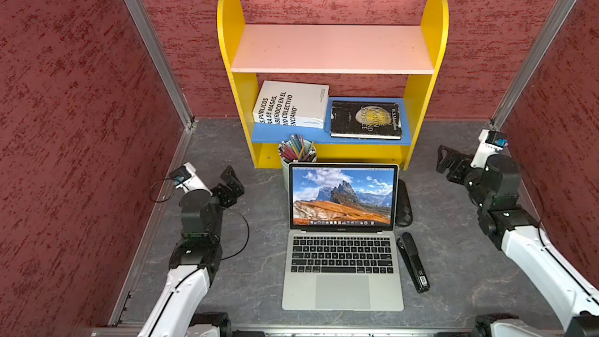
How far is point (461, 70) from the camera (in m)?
1.100
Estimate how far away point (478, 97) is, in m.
1.193
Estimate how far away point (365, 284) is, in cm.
84.5
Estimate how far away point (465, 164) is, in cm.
73.2
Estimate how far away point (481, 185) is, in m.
0.660
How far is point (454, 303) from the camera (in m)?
0.831
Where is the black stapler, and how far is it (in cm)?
(406, 244), 87.2 cm
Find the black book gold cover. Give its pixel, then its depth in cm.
(349, 120), 101.1 cm
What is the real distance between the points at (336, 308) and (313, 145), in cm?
43.7
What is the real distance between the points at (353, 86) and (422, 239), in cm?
56.0
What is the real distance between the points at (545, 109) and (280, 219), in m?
0.886
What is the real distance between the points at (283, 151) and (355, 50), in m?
0.345
